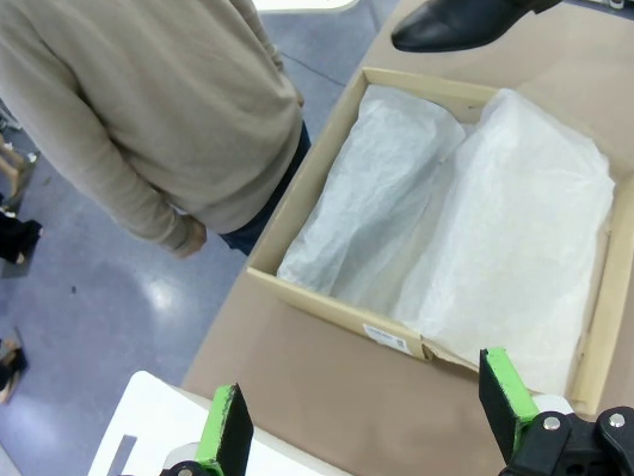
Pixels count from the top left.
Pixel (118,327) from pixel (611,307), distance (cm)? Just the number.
200.5

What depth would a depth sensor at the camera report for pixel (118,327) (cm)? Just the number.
191.2

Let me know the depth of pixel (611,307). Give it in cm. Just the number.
42.4

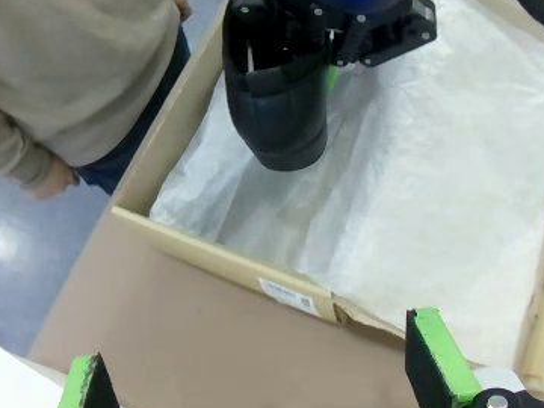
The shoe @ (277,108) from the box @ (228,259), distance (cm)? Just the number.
13.7

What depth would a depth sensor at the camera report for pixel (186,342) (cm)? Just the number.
54.2

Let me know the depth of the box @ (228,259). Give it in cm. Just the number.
43.1

